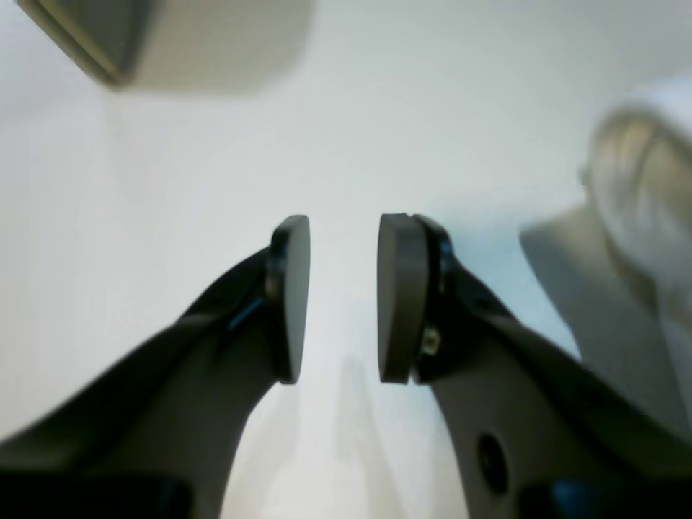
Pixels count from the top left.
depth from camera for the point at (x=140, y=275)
0.253 m
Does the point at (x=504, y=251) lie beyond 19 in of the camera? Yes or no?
no
